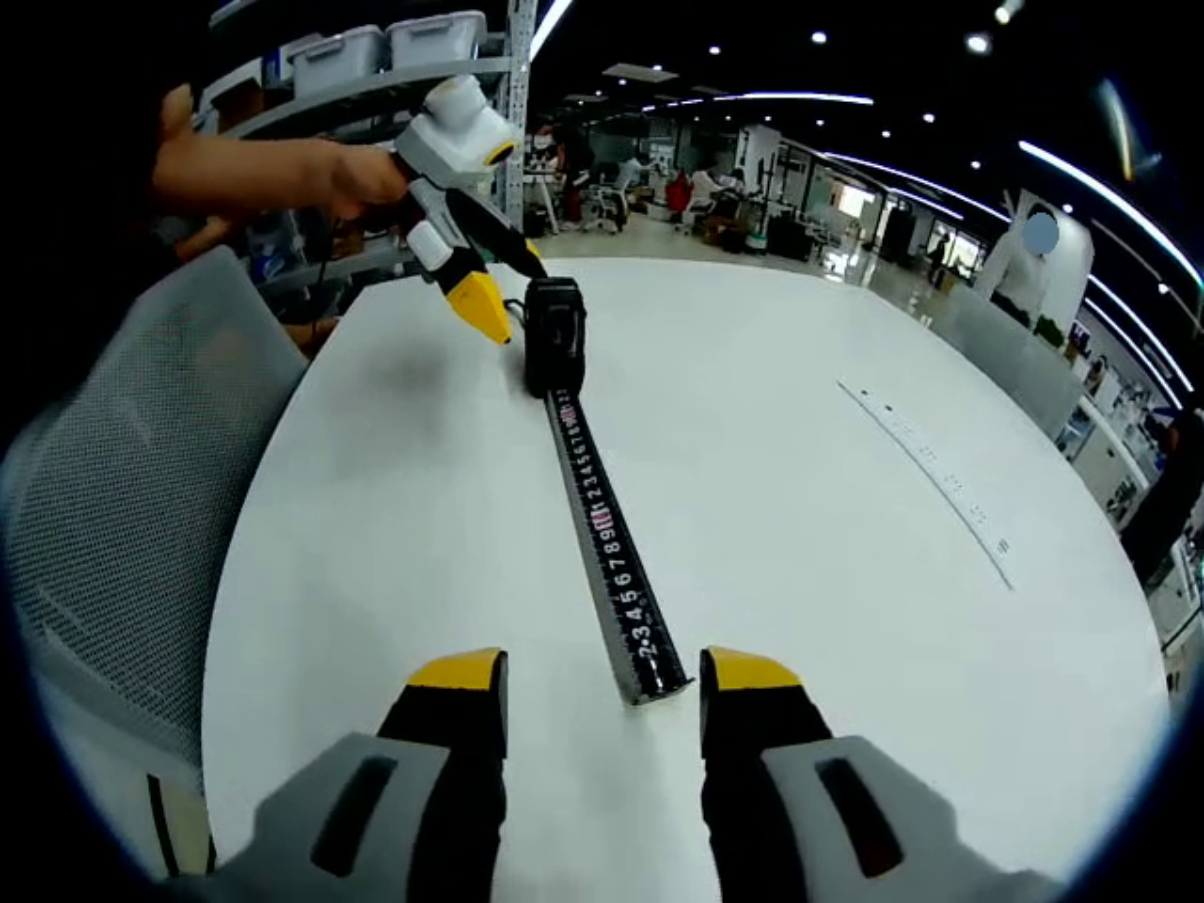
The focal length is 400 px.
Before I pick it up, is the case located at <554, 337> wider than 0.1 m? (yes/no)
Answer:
no
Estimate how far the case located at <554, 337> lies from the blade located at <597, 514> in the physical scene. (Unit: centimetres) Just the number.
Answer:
14.4
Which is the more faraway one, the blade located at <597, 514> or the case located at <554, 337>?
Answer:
case
